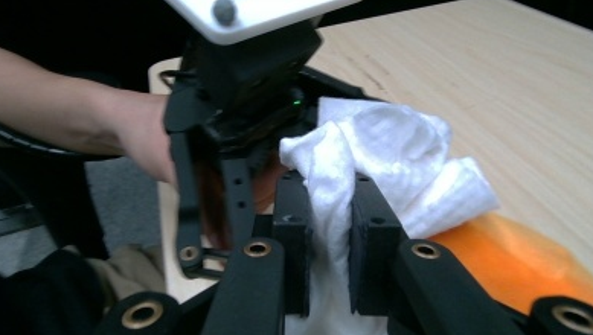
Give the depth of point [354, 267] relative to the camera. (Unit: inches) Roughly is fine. Somewhere near 3 inches.
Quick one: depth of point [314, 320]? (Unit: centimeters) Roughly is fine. 9 centimeters or so.
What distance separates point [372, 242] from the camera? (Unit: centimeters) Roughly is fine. It's roughly 7 centimeters from the lens.
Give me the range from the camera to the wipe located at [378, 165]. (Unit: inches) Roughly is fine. The camera is 4 inches from the wipe located at [378, 165].
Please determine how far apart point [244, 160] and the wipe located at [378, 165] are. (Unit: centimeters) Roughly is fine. ~6 centimeters
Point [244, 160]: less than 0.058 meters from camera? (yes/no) No.
